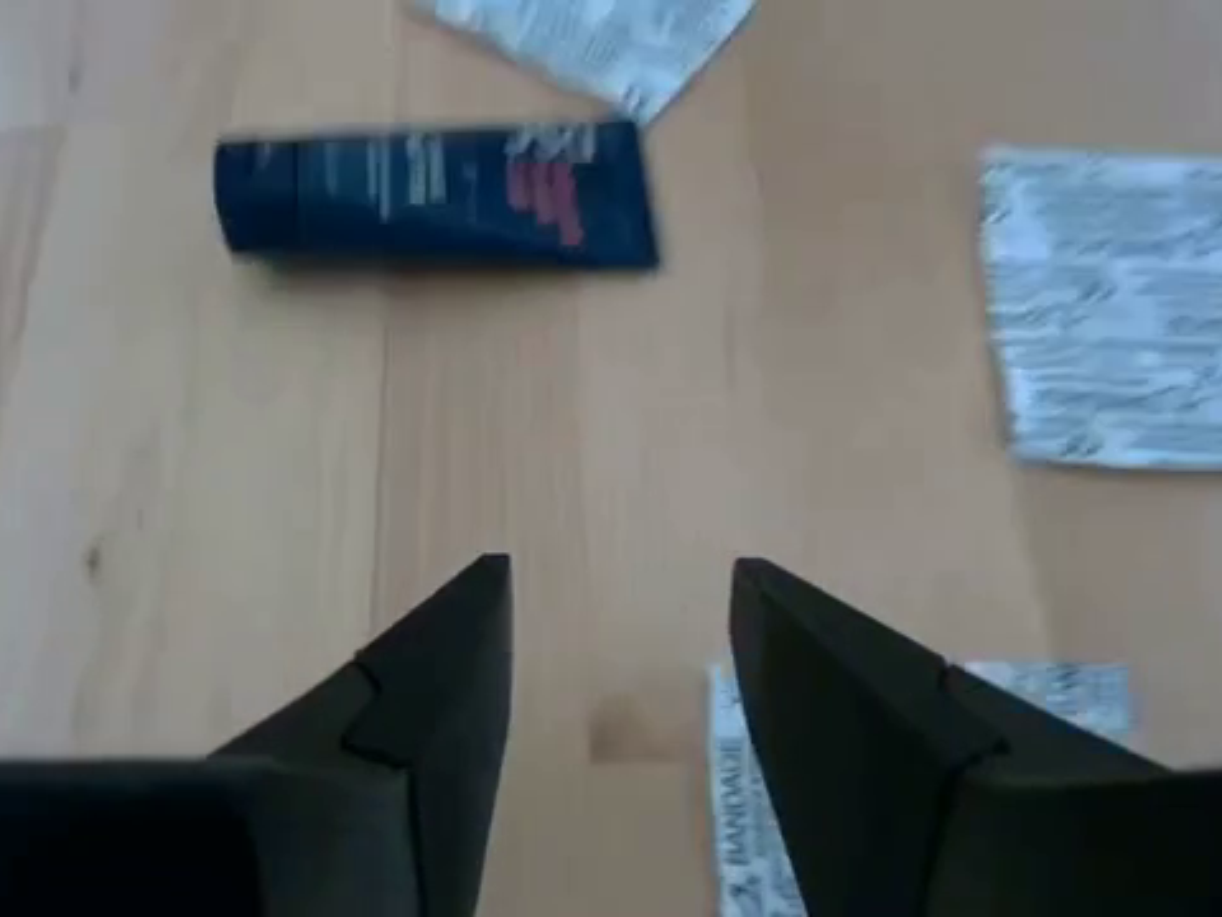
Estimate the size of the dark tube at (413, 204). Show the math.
Real size ~ 10.2 cm
Endpoints: (218, 215), (647, 193)
Apparent size = sqrt((647 - 218)**2 + (215 - 193)**2) = 430 px
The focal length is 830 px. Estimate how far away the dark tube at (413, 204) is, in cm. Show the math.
Distance from the camera = focal length * real size / apparent size = 830 * 10.2 / 430 = 19.7 cm
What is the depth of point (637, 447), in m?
0.187
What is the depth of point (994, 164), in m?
0.206
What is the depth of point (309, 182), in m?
0.187
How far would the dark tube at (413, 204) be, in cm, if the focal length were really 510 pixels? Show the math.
Distance from the camera = focal length * real size / apparent size = 510 * 10.2 / 430 = 12.1 cm
